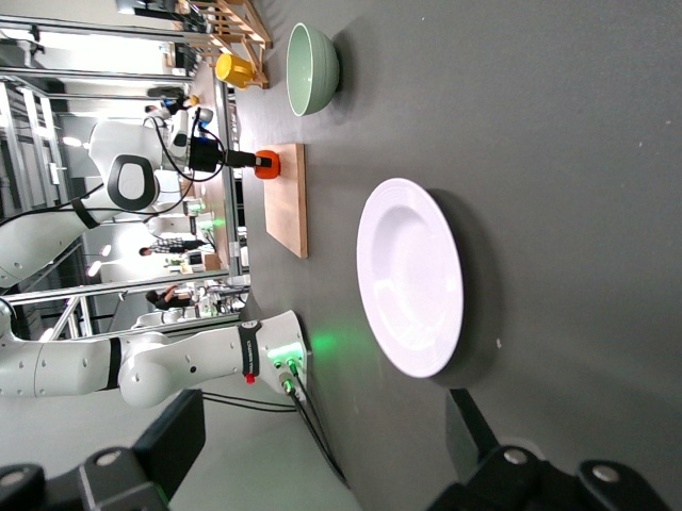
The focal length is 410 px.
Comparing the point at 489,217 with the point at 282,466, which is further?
the point at 282,466

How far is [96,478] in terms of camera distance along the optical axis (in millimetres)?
98

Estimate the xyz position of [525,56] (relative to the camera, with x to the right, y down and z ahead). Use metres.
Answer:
(0.140, -0.154, 0.315)

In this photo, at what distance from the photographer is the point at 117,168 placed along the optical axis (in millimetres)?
753

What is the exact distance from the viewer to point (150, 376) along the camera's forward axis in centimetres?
80.2

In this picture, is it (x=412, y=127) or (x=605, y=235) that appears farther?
(x=412, y=127)

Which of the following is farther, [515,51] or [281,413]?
[281,413]

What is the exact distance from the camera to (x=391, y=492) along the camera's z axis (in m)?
0.625

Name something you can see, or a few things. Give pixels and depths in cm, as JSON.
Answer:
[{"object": "plate", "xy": [410, 277], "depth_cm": 49.2}]

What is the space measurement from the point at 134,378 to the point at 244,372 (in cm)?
23.8

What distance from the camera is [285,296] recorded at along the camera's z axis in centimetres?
109.9

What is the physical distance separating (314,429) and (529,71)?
87.3 cm

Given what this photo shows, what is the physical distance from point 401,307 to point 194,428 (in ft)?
1.270

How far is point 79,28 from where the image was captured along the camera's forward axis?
6.048ft

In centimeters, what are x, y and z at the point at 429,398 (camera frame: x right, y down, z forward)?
(10.3, 17.1, 49.6)

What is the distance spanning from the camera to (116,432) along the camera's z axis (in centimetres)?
99.9

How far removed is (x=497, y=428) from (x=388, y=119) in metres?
0.368

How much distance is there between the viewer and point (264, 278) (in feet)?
4.351
